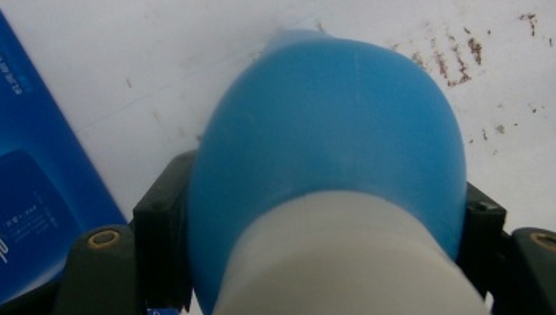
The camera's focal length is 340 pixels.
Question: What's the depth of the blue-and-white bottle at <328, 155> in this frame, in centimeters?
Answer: 7.0

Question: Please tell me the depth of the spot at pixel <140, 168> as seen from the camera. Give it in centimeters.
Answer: 23.3

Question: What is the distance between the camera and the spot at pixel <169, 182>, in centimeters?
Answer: 8.6

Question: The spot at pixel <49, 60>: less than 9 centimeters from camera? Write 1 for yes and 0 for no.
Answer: 0

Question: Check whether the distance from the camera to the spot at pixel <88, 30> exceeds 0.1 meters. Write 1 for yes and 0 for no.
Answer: 1

